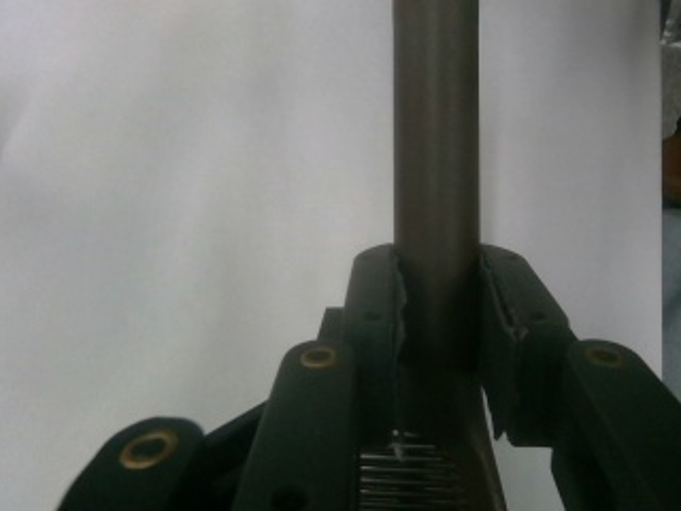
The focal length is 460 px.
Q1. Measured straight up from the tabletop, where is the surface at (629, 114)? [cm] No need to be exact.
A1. 0

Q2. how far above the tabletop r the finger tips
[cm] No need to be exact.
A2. 8

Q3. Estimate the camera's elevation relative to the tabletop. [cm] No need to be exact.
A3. 19

